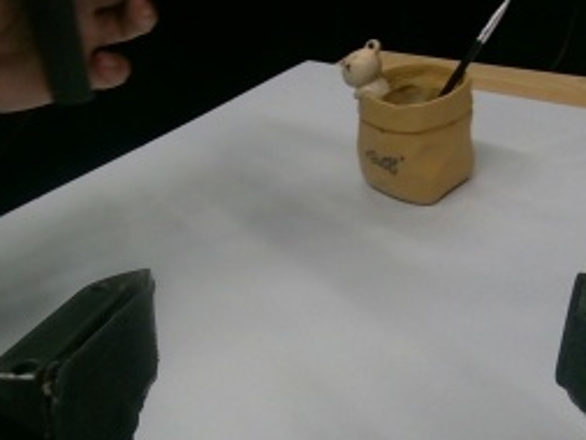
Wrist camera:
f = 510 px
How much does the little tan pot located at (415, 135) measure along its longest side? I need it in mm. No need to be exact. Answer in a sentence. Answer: The longest measurement of the little tan pot located at (415, 135) is around 106 mm.
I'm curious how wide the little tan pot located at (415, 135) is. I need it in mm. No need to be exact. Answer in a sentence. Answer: The physical width of the little tan pot located at (415, 135) comes out to 75 mm.
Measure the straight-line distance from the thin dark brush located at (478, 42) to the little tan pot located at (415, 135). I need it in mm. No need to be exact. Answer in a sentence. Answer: The little tan pot located at (415, 135) lies at a distance from the thin dark brush located at (478, 42) of about 71 mm.
